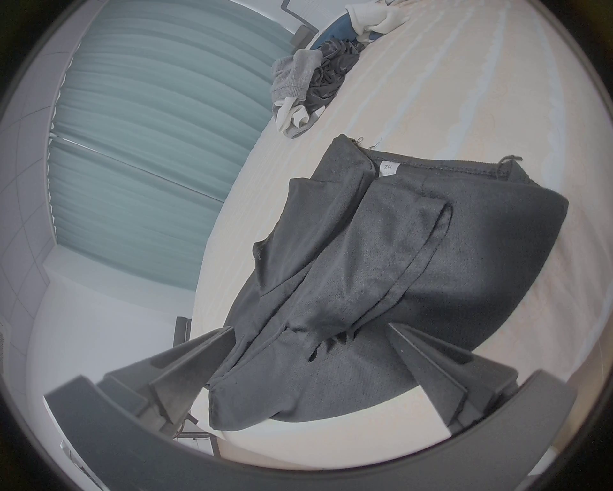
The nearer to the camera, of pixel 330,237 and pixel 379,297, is pixel 379,297.
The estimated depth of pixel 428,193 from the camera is 3.5 inches.
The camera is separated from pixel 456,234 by 2.8 inches.
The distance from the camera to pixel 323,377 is 4.2 inches.
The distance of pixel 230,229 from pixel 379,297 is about 24.5 inches.
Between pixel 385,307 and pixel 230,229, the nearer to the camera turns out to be pixel 385,307.
